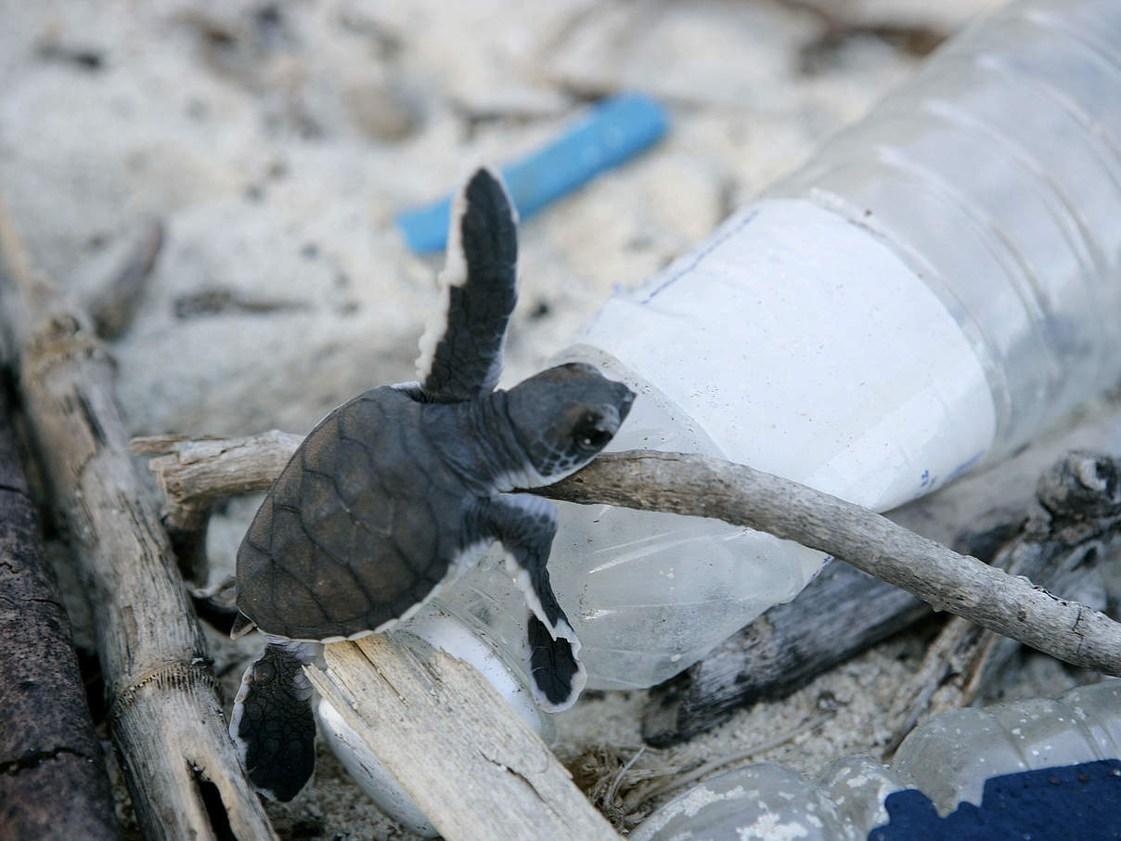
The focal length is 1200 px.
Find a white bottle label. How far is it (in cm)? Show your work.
Position in the image: (809, 356)
Endpoints: (648, 283), (991, 441)
Size in the image = sqrt((991 - 648)^2 + (441 - 283)^2) = 378 px
Real size ≈ 6.3 cm
Distance = focal length * real size / size in the image = 1200 * 6.3 / 378 = 20.0 cm
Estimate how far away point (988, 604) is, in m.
0.16
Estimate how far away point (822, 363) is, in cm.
19.6
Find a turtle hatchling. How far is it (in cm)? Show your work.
Position in the image: (418, 500)
Endpoints: (252, 778), (512, 209)
Size in the image = sqrt((512 - 252)^2 + (778 - 209)^2) = 626 px
Real size ≈ 8.7 cm
Distance = focal length * real size / size in the image = 1200 * 8.7 / 626 = 16.7 cm
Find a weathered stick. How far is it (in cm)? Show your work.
Position in the image: (779, 653)
Endpoints: (642, 729), (898, 588)
Size in the image = sqrt((898 - 642)^2 + (729 - 588)^2) = 292 px
Real size ≈ 4.8 cm
Distance = focal length * real size / size in the image = 1200 * 4.8 / 292 = 19.7 cm
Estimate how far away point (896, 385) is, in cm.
19.8
